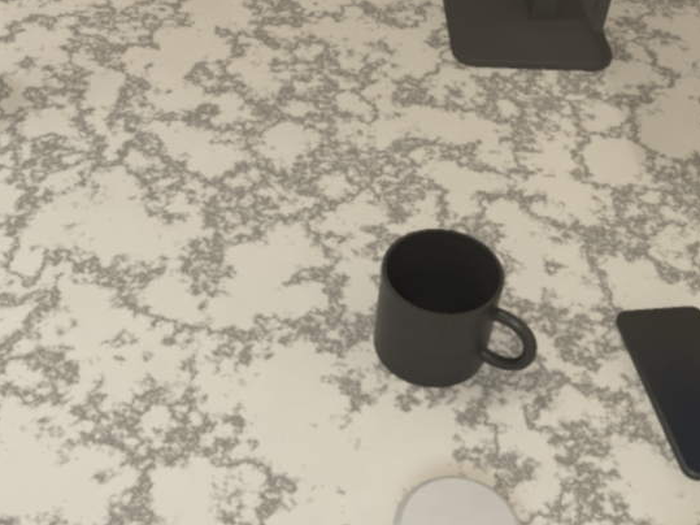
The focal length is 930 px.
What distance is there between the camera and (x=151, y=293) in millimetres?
721

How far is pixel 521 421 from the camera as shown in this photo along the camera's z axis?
658mm

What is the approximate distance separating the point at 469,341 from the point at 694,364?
18.0 centimetres

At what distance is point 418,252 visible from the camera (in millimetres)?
688

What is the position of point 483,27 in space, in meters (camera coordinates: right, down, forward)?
(0.144, -0.253, 1.000)

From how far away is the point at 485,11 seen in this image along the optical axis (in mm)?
1025

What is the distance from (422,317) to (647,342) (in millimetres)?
195

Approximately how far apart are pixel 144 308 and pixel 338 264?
0.520 ft

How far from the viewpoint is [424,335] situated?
0.634 metres

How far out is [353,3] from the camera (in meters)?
1.041

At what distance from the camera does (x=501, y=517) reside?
1.536ft

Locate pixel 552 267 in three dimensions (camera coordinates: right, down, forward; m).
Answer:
(0.166, 0.004, 0.767)

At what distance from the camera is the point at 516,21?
1.013 metres

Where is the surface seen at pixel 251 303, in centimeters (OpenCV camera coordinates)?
(-7.7, 3.2, 72.0)

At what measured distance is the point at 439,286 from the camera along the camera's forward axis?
0.716 m
